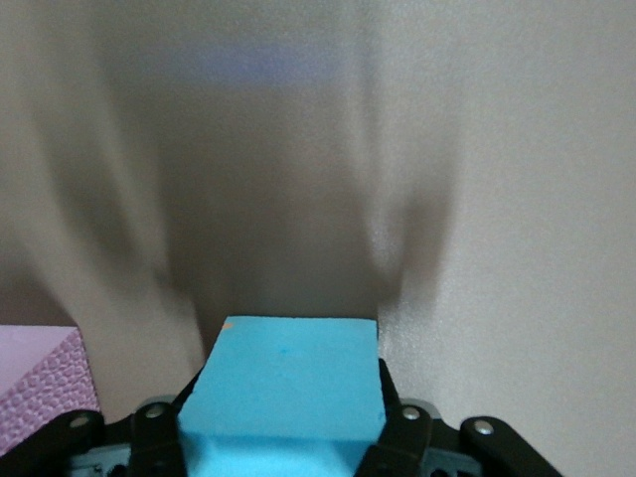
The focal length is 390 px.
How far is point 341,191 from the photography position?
0.137 metres

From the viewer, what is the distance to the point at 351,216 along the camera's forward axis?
0.460 ft

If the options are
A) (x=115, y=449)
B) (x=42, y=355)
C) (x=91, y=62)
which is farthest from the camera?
(x=42, y=355)

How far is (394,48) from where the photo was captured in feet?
0.391

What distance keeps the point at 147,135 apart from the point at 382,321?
0.112 metres

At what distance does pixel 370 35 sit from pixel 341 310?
3.88 inches

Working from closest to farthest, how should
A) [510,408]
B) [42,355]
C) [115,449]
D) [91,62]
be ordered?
[115,449] → [91,62] → [42,355] → [510,408]

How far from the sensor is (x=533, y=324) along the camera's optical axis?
153 mm

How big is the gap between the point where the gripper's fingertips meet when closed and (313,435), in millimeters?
60

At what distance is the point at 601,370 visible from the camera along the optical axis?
160 millimetres

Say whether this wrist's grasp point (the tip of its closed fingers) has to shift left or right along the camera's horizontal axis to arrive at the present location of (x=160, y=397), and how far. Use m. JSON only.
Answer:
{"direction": "left", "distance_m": 0.063}

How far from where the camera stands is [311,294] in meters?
0.153

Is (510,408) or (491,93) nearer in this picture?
(491,93)

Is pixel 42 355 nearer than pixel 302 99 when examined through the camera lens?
No

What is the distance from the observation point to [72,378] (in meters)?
0.161

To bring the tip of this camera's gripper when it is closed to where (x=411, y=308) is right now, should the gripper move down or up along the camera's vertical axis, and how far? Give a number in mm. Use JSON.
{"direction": "up", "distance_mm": 36}

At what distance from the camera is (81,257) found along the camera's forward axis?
0.151 m

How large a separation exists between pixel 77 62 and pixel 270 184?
74mm

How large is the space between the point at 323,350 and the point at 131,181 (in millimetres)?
92

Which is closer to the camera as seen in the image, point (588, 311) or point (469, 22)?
point (469, 22)

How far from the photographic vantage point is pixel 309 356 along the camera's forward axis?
0.135 m

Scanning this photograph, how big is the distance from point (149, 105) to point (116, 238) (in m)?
0.052

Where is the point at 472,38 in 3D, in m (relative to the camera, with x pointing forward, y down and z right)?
(0.117, -0.063, 0.047)

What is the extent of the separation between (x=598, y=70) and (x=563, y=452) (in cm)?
16.4

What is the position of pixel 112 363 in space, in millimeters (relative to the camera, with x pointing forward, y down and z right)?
(170, 54, -93)

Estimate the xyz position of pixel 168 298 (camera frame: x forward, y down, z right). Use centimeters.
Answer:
(15.6, 2.3, -6.2)

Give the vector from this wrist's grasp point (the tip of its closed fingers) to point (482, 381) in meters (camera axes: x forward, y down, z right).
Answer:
(0.000, -0.003, 0.080)
